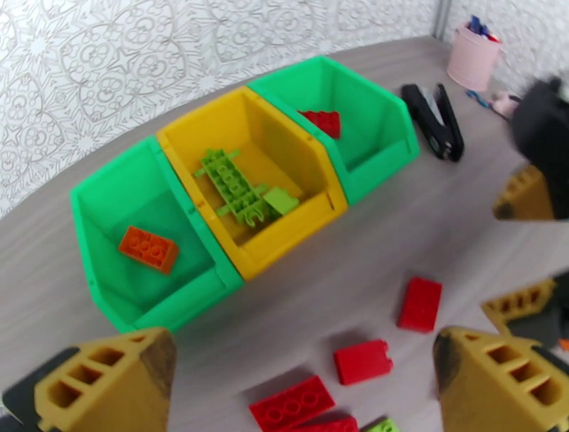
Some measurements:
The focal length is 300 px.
If a cloth is pulled across the picture starting from the left edge, which gets covered first: the orange block at (155, 251) or the red block at (419, 311)?
the orange block

Counting pixel columns from the left edge, does the red block at (419, 311) sit in a lower-numbered column than the orange block at (155, 251)?
no

